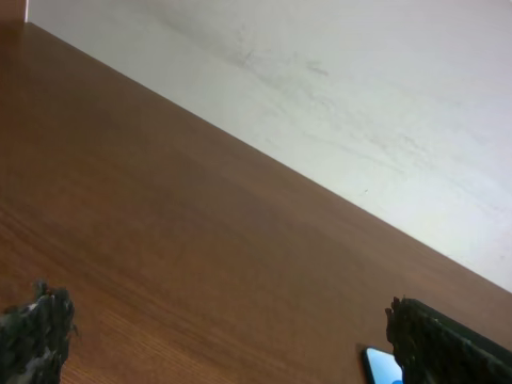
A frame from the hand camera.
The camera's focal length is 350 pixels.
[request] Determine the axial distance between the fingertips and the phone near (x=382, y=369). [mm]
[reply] Approx. 155 millimeters
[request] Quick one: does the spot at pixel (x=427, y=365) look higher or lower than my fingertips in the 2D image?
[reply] Lower
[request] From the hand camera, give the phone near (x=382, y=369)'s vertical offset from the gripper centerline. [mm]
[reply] 230 millimeters down
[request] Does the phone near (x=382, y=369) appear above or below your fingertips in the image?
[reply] Below
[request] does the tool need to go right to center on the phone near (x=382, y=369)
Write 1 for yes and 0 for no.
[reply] 1
